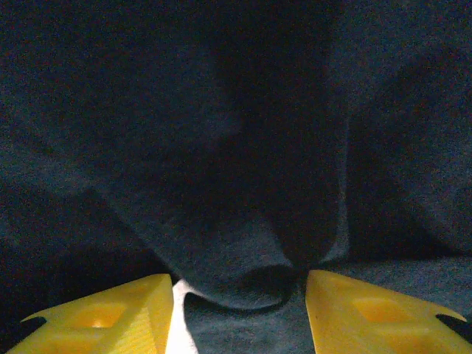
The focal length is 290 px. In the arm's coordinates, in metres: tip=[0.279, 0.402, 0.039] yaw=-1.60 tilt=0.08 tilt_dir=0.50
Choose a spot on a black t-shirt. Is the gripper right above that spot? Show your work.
Black t-shirt: pixel (221, 147)
Where the gripper would land: (240, 271)
Error right in the picture ≈ -0.004 m
Error up in the picture ≈ 0.044 m
Picture right, in the arm's axes = (cos(yaw), sin(yaw)) = (cos(-1.60), sin(-1.60)) = (-0.029, -1.000)
Picture up, in the arm's axes = (-sin(yaw), cos(yaw)) = (1.000, -0.029)
Move = error right × picture right + error up × picture up = -0.004 × (-0.029, -1.000) + 0.044 × (1.000, -0.029) = (0.044, 0.003) m
New position = tip + move = (0.279, 0.402) + (0.044, 0.003) = (0.323, 0.405) m
Length of the move = √(0.044² + 0.003²) = 0.044 m
Lined up (within 0.02 m)? 0.044 ≥ 0.02, so no
